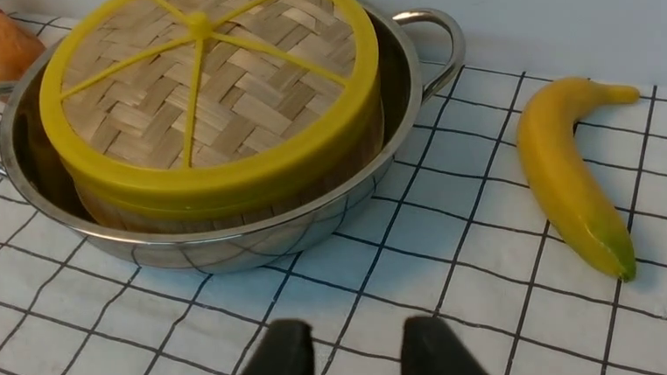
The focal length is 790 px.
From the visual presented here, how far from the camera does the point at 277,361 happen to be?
10.2 centimetres

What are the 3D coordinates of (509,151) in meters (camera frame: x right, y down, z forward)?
(0.125, -0.025, 0.562)

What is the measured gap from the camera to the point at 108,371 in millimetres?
465

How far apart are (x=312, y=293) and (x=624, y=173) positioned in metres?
0.227

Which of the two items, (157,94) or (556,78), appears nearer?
(157,94)

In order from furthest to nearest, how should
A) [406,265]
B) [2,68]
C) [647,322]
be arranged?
[2,68]
[406,265]
[647,322]

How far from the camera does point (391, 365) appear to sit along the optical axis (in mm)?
448

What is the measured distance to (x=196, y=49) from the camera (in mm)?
492

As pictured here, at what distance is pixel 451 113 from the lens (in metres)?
0.599

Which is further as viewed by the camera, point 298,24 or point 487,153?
point 487,153

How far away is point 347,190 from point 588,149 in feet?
0.670

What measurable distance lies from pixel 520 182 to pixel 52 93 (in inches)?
12.43

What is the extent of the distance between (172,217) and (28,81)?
0.175 meters

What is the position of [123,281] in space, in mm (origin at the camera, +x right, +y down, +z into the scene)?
(-135, 60, 512)

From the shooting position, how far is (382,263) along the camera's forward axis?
19.73 inches

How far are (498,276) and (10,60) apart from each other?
16.04 inches

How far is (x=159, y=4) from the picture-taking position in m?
0.547

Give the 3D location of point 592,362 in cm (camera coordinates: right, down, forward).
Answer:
(14.1, 9.6, 43.8)

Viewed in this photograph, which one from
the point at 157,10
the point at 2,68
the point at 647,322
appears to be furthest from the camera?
the point at 2,68

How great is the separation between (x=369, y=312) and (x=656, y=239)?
0.604 ft

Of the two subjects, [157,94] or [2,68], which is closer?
[157,94]

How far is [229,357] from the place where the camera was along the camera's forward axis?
464mm

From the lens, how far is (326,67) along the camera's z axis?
0.494m
